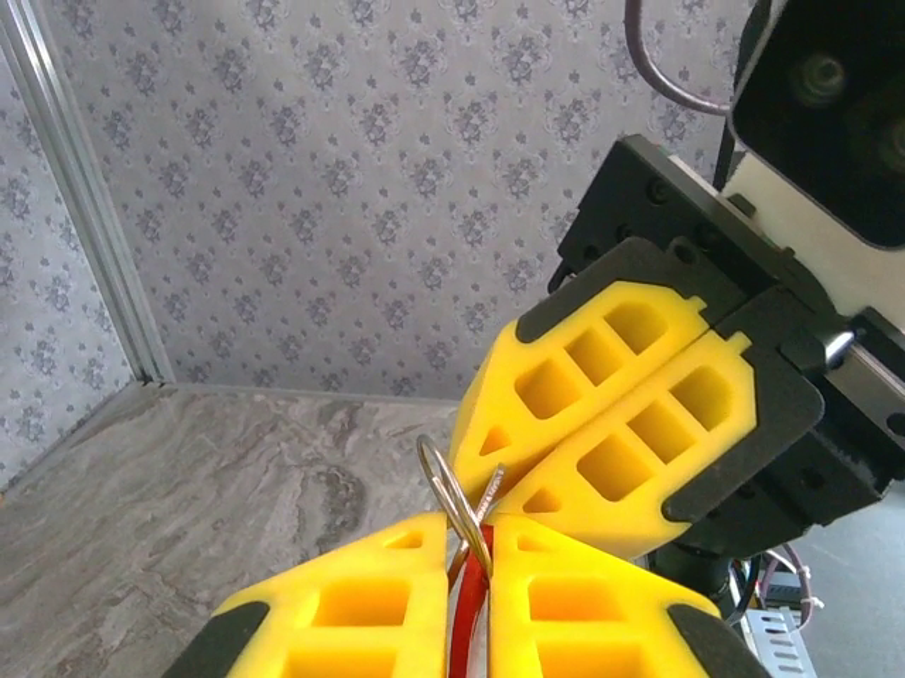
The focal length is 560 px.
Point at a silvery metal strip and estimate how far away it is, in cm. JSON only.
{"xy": [45, 91], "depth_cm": 67.9}
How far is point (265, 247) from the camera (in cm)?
77.5
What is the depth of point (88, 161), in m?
0.735
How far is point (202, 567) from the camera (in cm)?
54.9
